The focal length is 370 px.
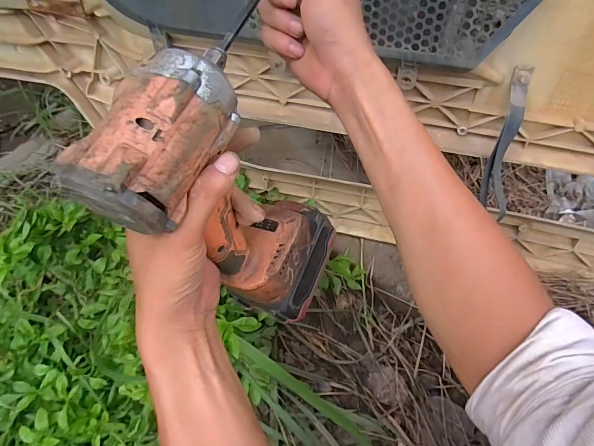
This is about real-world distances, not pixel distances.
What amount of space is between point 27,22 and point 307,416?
0.723m

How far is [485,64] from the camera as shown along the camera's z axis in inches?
16.58

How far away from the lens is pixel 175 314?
0.843 feet

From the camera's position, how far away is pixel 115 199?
0.201 metres

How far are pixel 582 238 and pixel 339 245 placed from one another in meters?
0.388

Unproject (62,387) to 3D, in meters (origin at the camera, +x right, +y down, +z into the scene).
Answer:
(-0.272, 0.192, 0.484)

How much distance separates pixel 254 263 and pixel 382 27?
0.300 meters

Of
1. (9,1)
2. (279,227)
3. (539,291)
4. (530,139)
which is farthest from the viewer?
(9,1)

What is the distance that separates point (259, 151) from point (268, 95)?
213 millimetres

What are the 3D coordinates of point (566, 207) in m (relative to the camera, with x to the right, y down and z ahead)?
(0.480, -0.028, 0.618)

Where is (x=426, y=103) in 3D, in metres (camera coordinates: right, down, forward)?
(0.174, -0.160, 0.475)

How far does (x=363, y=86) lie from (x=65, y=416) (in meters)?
0.511

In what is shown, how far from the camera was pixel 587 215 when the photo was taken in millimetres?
584

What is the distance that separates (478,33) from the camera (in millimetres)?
375

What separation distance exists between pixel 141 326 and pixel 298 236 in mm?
152

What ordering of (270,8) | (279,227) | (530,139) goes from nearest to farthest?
(270,8), (279,227), (530,139)

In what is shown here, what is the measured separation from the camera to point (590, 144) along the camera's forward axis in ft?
1.447

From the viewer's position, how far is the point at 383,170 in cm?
27.9

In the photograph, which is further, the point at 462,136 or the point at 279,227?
the point at 462,136

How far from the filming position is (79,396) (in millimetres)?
501

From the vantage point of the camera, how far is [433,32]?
391mm

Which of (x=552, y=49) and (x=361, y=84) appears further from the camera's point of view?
(x=552, y=49)

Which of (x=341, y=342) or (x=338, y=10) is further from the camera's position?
(x=341, y=342)
